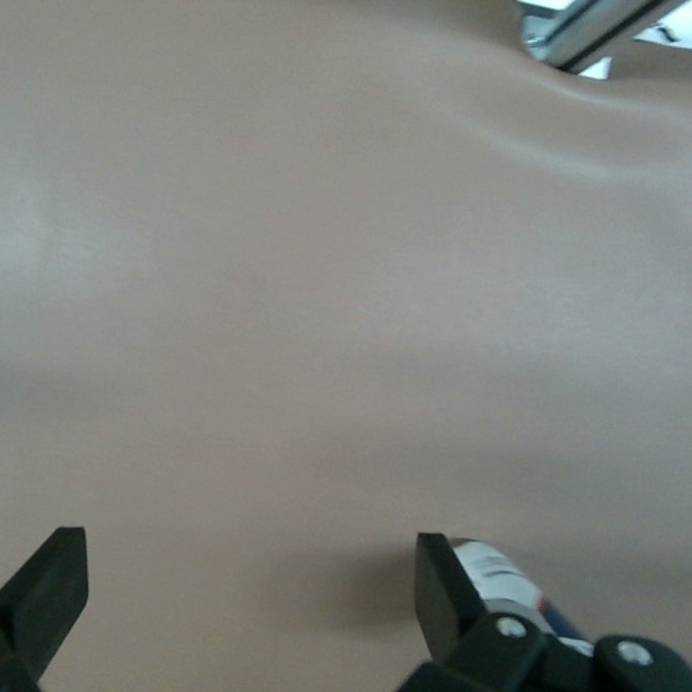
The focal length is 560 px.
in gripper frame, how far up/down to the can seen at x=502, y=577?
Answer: 149mm down.
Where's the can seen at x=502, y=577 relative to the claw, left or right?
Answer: Right.
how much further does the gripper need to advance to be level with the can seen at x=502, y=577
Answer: ~283mm.
